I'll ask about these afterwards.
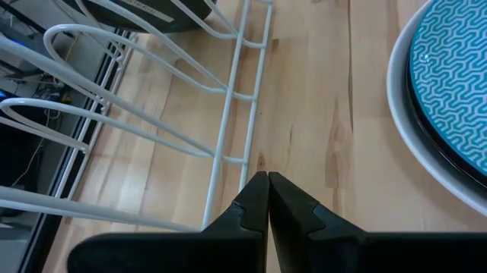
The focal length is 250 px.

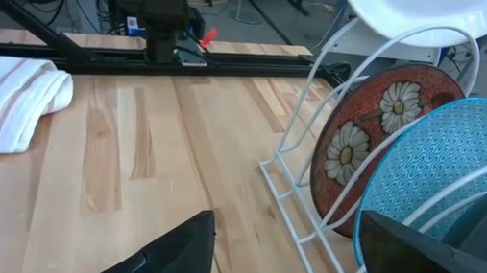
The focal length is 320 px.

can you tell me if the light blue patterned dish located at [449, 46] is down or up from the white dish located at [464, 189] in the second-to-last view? Up
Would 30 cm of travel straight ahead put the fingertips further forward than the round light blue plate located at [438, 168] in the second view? Yes
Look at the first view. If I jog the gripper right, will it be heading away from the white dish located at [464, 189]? No
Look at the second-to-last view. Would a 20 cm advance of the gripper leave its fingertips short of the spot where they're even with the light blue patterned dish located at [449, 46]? No
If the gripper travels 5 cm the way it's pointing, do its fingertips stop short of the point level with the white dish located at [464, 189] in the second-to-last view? No
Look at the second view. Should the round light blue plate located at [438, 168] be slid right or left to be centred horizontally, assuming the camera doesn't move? Left
